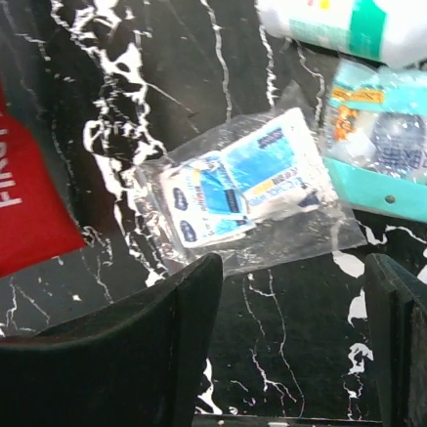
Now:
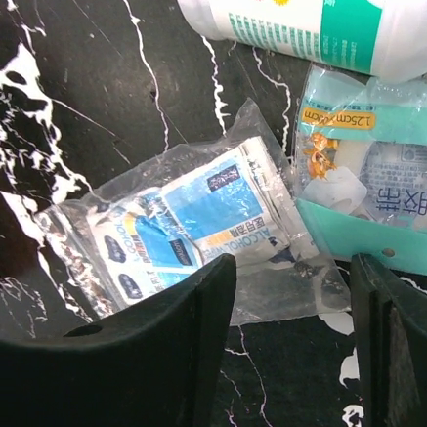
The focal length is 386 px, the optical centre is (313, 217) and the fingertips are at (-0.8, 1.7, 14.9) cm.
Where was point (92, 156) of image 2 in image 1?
[170, 127]
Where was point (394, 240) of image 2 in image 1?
[395, 190]
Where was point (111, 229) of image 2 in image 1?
[180, 181]
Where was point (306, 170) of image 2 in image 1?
[332, 136]
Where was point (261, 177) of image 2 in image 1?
[299, 137]
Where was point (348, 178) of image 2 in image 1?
[362, 139]
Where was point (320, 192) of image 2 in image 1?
[342, 151]
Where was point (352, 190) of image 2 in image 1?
[365, 148]
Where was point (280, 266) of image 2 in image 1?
[307, 209]
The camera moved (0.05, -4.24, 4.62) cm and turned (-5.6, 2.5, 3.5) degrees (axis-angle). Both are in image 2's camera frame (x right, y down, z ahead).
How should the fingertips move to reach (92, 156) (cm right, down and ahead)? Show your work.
Same point in image 1: (170, 127)
Lens distortion: small
Without the rotation = (170, 127) rotated by (5.6, -2.5, -3.5) degrees = (140, 94)
Shift in y = 94 - 156 = -62 px
Pixels from centre = 94 - 217 = -123 px
Depth = (focal length · move down - pixels from centre · move ahead) / shift = (386 · (-4.24) - (-123) · 4.62) / (-62) = (-1636.64 - (-568.26)) / (-62) = -1068.38 / (-62) = 17.2 cm
Right of the camera = (x - centre x) · depth / focal length = (92 - 313) · 17.2 / 386 = -9.8 cm
Down from the camera = (y - centre y) · depth / focal length = (156 - 217) · 17.2 / 386 = -2.7 cm
Offset = (right, down, depth) - fingertips = (-9.8, -2.7, 17.2) - (-0.8, 1.7, 14.9) = (-9.0, -4.4, 2.3) cm
Between the fingers? no
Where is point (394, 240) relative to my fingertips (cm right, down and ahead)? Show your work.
Same point in image 1: (395, 190)
Lens distortion: small
Without the rotation = (395, 190) rotated by (5.6, -2.5, -3.5) degrees = (375, 148)
Shift in y = 148 - 240 = -92 px
Pixels from centre = 148 - 217 = -69 px
Depth = (focal length · move down - pixels from centre · move ahead) / shift = (386 · (-4.24) - (-69) · 4.62) / (-92) = (-1636.64 - (-318.78)) / (-92) = -1317.86 / (-92) = 14.3 cm
Right of the camera = (x - centre x) · depth / focal length = (394 - 313) · 14.3 / 386 = 3.0 cm
Down from the camera = (y - centre y) · depth / focal length = (240 - 217) · 14.3 / 386 = 0.9 cm
Offset = (right, down, depth) - fingertips = (3.0, 0.9, 14.3) - (-0.8, 1.7, 14.9) = (3.8, -0.8, -0.6) cm
Between the fingers? maybe
